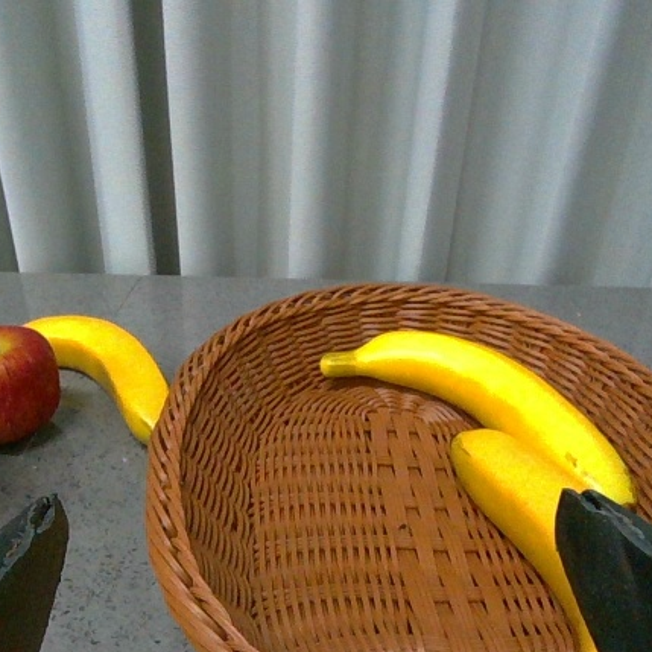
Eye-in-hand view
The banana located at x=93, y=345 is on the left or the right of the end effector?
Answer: Left
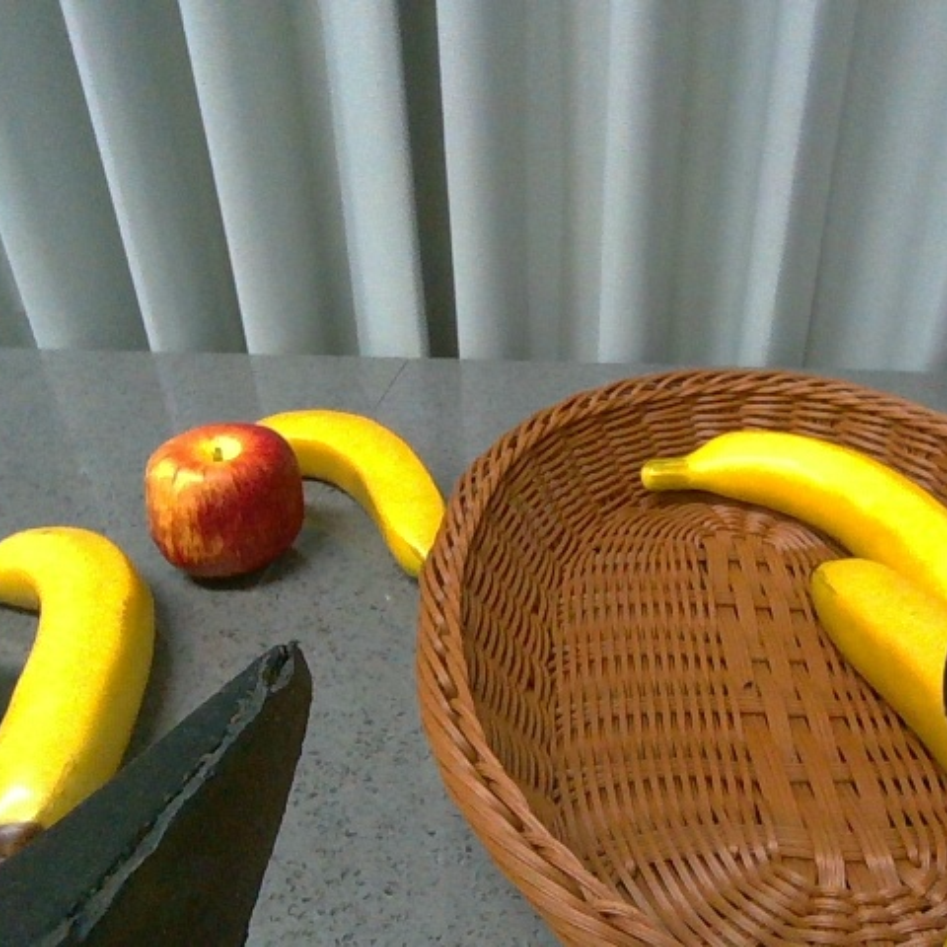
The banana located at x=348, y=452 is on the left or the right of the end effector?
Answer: Left
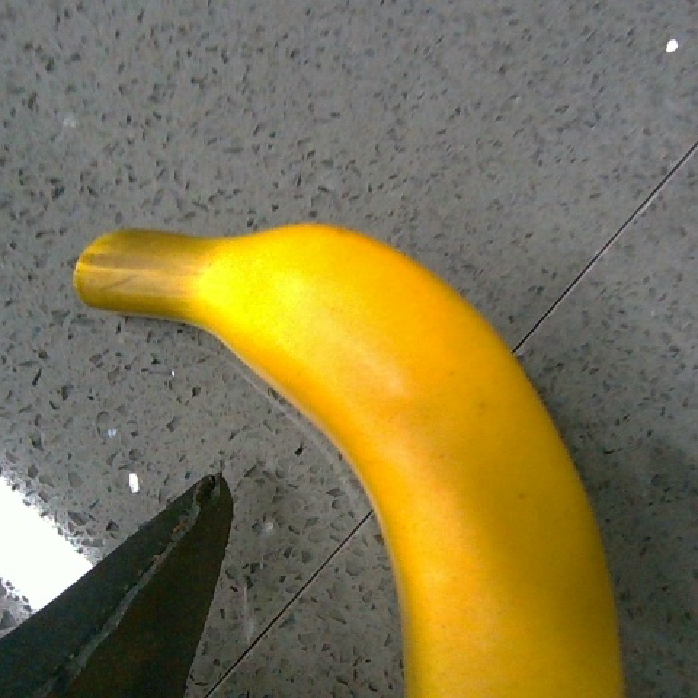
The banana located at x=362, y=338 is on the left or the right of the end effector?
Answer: Left
